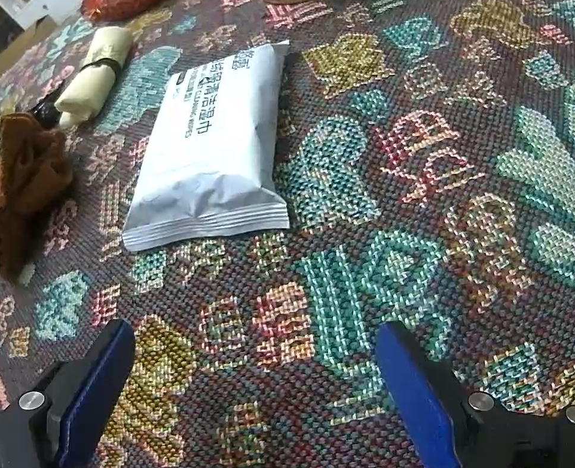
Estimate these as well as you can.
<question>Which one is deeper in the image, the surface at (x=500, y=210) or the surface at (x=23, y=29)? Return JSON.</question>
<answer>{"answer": "surface at (x=23, y=29)"}</answer>
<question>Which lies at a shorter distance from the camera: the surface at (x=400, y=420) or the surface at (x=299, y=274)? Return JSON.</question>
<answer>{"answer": "surface at (x=400, y=420)"}</answer>
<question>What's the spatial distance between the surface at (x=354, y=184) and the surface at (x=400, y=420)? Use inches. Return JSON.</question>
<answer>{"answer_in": 3.8}</answer>
